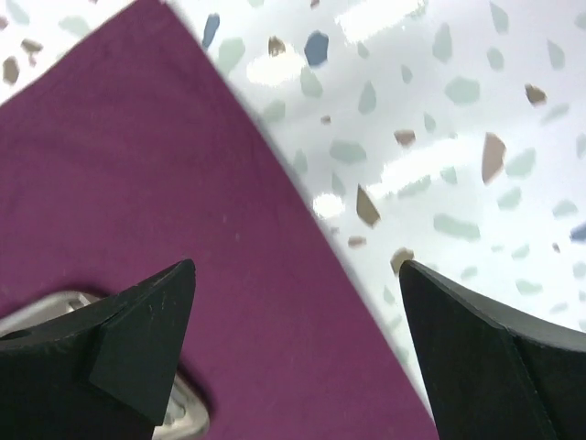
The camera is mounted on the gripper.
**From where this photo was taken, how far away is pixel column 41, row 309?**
25.2 cm

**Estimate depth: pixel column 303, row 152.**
20.3 cm

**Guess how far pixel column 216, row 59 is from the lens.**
18.5 cm

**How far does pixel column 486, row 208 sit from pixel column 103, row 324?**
20.6 cm

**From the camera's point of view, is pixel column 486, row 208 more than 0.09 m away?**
Yes

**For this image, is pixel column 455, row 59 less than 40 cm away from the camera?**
Yes

